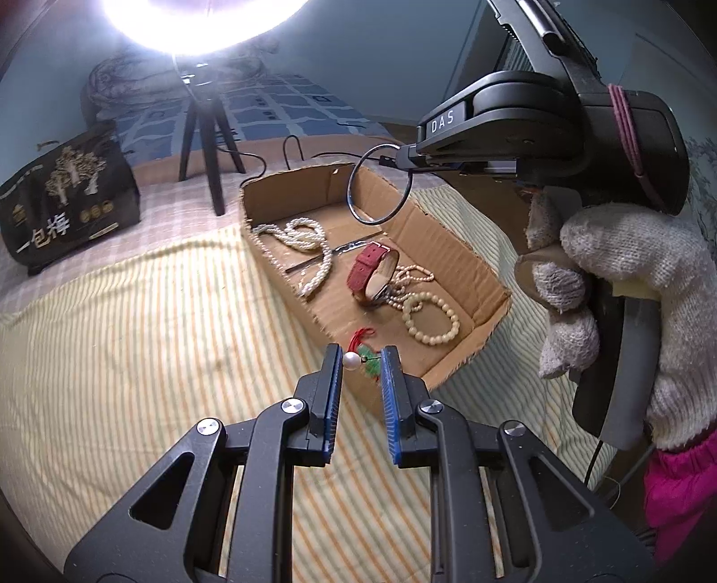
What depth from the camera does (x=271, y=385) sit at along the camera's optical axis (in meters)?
0.204

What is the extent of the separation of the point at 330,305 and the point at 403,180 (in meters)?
0.307

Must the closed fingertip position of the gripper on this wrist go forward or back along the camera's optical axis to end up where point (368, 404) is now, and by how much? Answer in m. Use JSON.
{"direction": "forward", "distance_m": 0.069}

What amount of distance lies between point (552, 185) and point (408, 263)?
9.18 inches

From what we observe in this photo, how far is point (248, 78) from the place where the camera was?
2.551ft

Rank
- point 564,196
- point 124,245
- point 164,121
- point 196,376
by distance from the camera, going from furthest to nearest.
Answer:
1. point 164,121
2. point 124,245
3. point 196,376
4. point 564,196

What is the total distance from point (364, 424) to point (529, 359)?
0.212m

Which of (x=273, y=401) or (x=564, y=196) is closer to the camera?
(x=564, y=196)

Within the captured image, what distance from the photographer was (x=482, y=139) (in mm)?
87

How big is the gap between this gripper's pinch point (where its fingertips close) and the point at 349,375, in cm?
7.5

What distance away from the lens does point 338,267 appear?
0.966ft

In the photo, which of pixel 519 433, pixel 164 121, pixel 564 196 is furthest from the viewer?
pixel 164 121

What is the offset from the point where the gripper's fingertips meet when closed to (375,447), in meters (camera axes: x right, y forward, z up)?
(0.013, 0.060, -0.094)

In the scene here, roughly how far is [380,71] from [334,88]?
13.32 inches

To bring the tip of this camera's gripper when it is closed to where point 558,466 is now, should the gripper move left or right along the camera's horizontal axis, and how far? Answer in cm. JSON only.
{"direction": "right", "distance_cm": 5.2}

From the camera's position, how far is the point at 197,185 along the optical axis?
0.350 meters

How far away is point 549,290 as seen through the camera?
87mm

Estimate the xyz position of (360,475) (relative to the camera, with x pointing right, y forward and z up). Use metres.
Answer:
(0.001, 0.174, -0.146)

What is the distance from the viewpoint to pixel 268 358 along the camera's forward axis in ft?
0.716

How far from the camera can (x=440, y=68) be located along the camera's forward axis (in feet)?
4.885

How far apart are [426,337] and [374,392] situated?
0.098 m

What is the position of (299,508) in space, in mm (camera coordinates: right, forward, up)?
(-43, 148, -163)

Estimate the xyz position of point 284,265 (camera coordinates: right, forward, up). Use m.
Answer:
(-0.076, 0.276, 0.018)

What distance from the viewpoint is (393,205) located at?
1.061ft

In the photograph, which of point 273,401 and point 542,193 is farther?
point 273,401

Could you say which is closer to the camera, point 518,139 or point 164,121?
point 518,139

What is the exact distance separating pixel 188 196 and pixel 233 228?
11.8 cm
